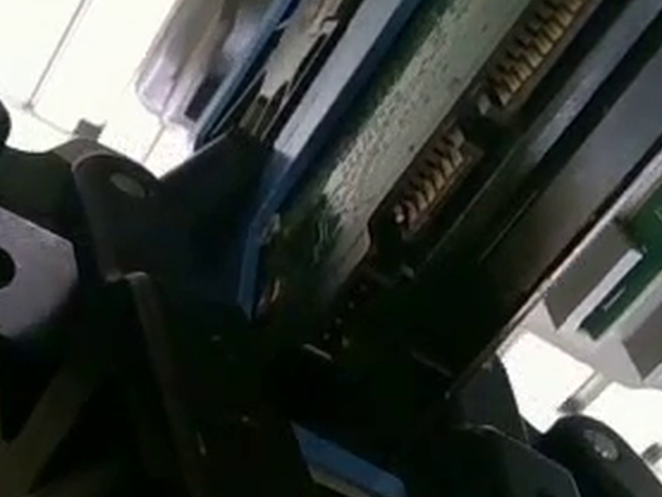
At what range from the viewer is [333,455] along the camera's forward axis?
0.11 m

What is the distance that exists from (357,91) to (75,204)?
0.04m

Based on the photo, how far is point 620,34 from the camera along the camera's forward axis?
0.10 meters

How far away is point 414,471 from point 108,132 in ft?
0.70

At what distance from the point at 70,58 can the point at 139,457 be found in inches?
9.11

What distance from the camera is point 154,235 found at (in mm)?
111

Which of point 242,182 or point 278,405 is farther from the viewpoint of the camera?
point 242,182

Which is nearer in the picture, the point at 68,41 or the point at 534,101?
the point at 534,101

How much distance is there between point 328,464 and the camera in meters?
0.11

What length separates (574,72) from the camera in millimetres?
104

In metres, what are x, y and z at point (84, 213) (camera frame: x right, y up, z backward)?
(-0.029, 0.004, -0.109)

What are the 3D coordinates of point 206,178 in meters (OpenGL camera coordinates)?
(-0.019, 0.011, -0.145)

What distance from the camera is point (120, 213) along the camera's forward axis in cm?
11.2

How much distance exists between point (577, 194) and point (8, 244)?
0.06 m

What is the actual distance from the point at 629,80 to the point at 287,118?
67mm

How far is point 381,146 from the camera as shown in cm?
12.0

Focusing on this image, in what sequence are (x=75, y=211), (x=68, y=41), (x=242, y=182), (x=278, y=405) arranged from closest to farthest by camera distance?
(x=278, y=405) < (x=75, y=211) < (x=242, y=182) < (x=68, y=41)

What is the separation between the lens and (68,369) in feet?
0.32

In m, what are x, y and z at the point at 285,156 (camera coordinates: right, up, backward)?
(-0.007, 0.014, -0.144)

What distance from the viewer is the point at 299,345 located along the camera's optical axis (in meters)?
0.11

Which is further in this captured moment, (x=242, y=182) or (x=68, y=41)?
(x=68, y=41)

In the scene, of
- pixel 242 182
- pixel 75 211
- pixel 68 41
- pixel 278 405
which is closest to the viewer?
pixel 278 405
